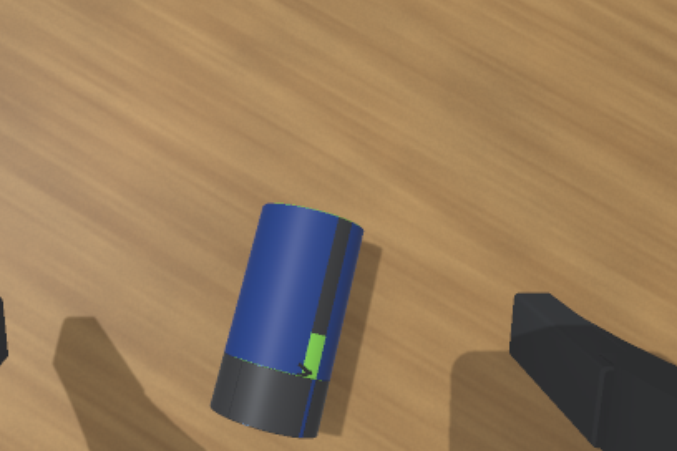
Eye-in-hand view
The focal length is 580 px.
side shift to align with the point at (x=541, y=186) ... 8 centimeters right.
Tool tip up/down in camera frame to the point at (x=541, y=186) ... Up.
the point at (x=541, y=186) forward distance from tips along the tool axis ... 4 centimeters.
